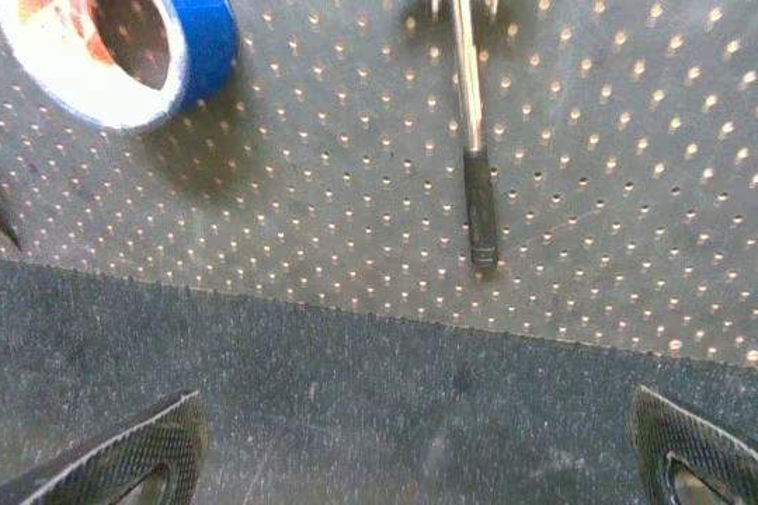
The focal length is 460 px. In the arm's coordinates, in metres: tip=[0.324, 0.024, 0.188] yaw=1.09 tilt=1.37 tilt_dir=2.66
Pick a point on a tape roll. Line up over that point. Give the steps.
Tape roll: at (120, 49)
Going straight down, the gripper lands: below the image
Error right in the image: about -0.180 m
Error up in the image: about 0.219 m
Image right, in the arm's axes = (cos(yaw), sin(yaw)) = (cos(1.09), sin(1.09)) = (0.462, 0.887)
Image up, in the arm's axes = (-sin(yaw), cos(yaw)) = (-0.887, 0.462)
Move = error right * image right + error up * image up = -0.180 * (0.462, 0.887) + 0.219 * (-0.887, 0.462) = (-0.277, -0.058) m
New position = tip + move = (0.324, 0.024) + (-0.277, -0.058) = (0.047, -0.034) m
Distance to move = sqrt((-0.277)^2 + (-0.058)^2) = 0.283 m
Lined up to begin with (within 0.02 m)? 0.283 >= 0.02, so no
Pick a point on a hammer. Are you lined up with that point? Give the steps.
Hammer: at (470, 140)
Going straight down, the gripper lands: below the image
Error right in the image: about 0.024 m
Error up in the image: about 0.178 m
Image right, in the arm's axes = (cos(yaw), sin(yaw)) = (cos(1.09), sin(1.09)) = (0.462, 0.887)
Image up, in the arm's axes = (-sin(yaw), cos(yaw)) = (-0.887, 0.462)
Move = error right * image right + error up * image up = 0.024 * (0.462, 0.887) + 0.178 * (-0.887, 0.462) = (-0.147, 0.104) m
New position = tip + move = (0.324, 0.024) + (-0.147, 0.104) = (0.177, 0.128) m
Distance to move = sqrt((-0.147)^2 + 0.104^2) = 0.180 m
Lined up (within 0.02 m)? 0.180 >= 0.02, so no
